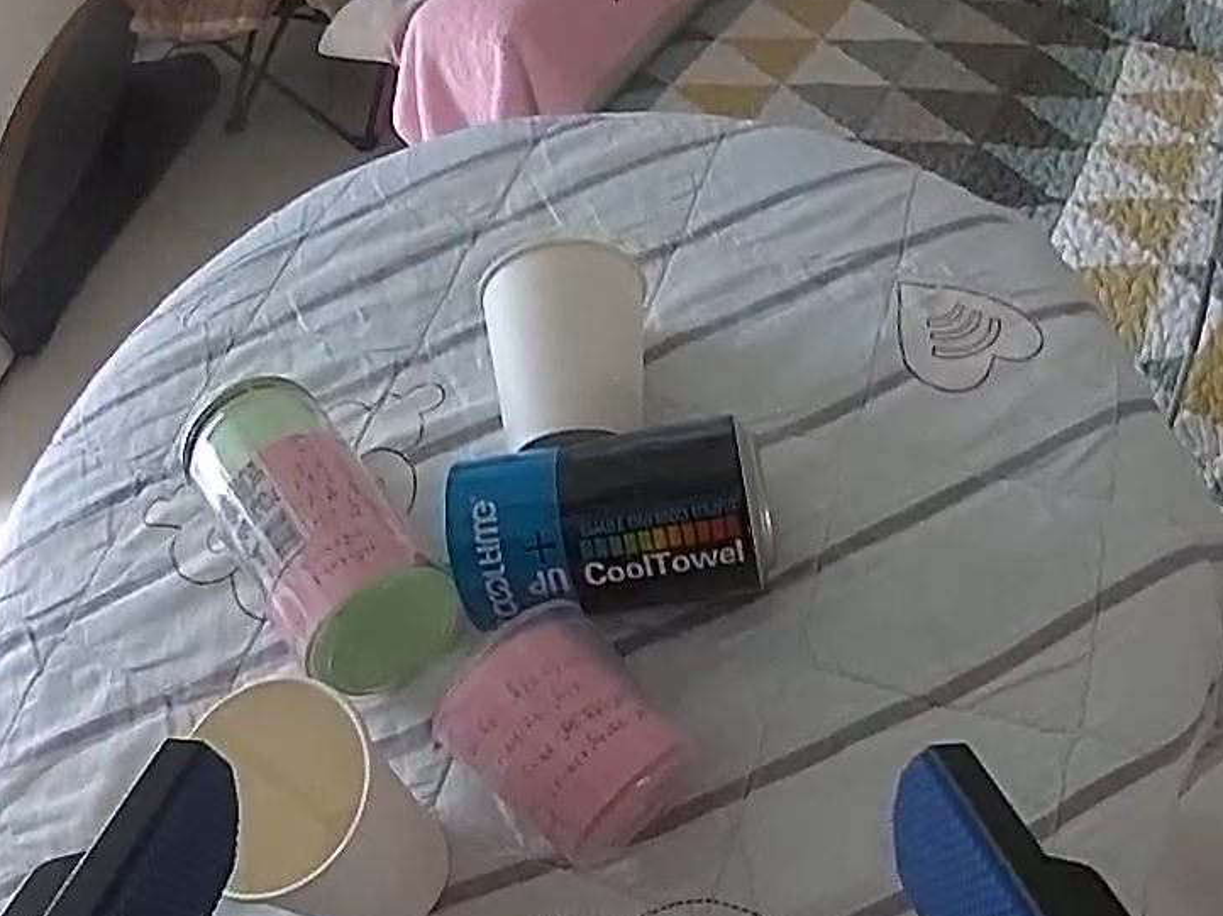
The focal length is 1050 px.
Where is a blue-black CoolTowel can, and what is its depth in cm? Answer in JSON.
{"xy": [641, 517], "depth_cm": 35.2}
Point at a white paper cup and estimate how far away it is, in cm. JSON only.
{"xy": [302, 815], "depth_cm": 31.9}
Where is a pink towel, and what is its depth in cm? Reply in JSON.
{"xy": [537, 29], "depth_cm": 97.9}
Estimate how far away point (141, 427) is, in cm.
52.1
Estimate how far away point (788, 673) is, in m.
0.364
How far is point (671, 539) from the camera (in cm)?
35.1
